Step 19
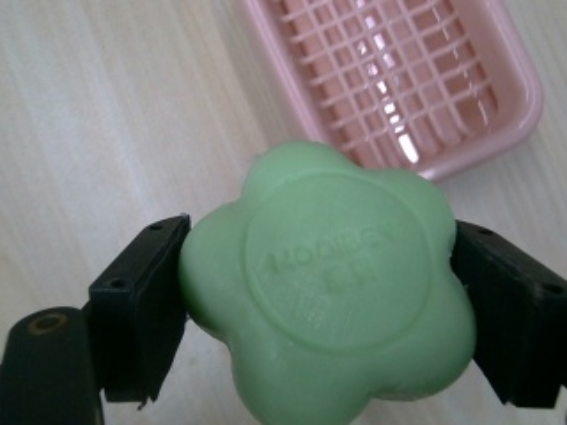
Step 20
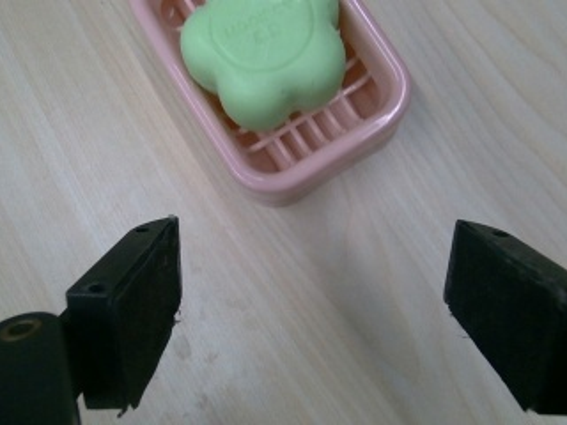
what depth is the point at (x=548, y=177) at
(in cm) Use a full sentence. Seen from the camera, the point at (x=548, y=177) lies at a depth of 18.1 cm.
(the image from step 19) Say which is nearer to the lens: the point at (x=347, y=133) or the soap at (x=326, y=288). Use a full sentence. Between the soap at (x=326, y=288) and the point at (x=347, y=133), the nearer to the camera turns out to be the soap at (x=326, y=288).
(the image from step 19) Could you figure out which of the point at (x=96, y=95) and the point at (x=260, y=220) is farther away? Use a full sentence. Measured from the camera, the farther of the point at (x=96, y=95) and the point at (x=260, y=220) is the point at (x=96, y=95).
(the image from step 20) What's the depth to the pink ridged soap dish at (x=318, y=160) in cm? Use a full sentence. From where the picture was taken, the pink ridged soap dish at (x=318, y=160) is about 15.4 cm away.
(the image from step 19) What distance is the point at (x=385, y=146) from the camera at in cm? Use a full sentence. The distance between the camera and the point at (x=385, y=146) comes out to 15.5 cm.
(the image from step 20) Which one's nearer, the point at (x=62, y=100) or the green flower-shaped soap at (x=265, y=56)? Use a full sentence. Comparing how far the point at (x=62, y=100) and the green flower-shaped soap at (x=265, y=56) are from the camera, the nearer is the green flower-shaped soap at (x=265, y=56).
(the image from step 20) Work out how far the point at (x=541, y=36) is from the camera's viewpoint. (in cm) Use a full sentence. The camera sees the point at (x=541, y=36) at a depth of 18.7 cm.
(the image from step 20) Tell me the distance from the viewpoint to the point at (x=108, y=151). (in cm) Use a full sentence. The z-distance from the camera to the point at (x=108, y=151) is 19.4 cm.
